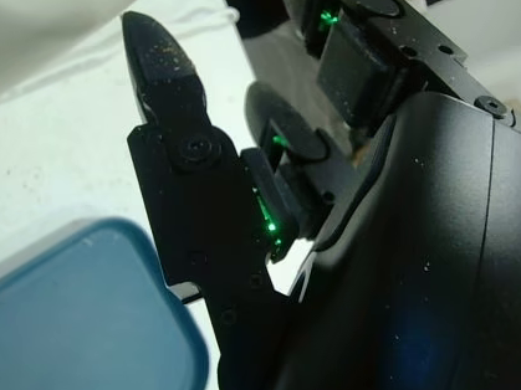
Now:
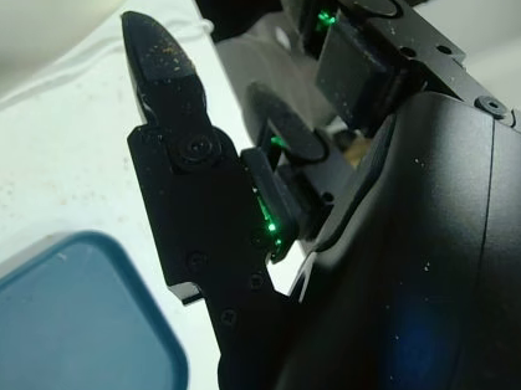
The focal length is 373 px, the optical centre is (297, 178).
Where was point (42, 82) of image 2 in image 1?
[70, 66]
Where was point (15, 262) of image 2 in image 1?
[40, 247]
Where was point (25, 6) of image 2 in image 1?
out of view
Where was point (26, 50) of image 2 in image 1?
[66, 15]
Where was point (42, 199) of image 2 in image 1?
[68, 184]
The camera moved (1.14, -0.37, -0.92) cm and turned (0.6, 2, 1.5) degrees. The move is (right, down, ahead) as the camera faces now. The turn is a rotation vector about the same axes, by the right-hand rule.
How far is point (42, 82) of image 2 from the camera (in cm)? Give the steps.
In image 1: (70, 66)
Lens distortion: small
Corrected for the turn = (70, 66) rotated by (-0.6, -2, -1.5) degrees = (50, 74)
Parallax in x = 50 - 42 = 8 px, too small to triangulate
Depth ≈ 27.3 cm
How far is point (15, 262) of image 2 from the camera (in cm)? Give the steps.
In image 1: (40, 247)
Lens distortion: small
Corrected for the turn = (40, 247) rotated by (-0.6, -2, -1.5) degrees = (22, 260)
Parallax in x = 22 - 15 = 7 px, too small to triangulate
Depth ≈ 23.1 cm
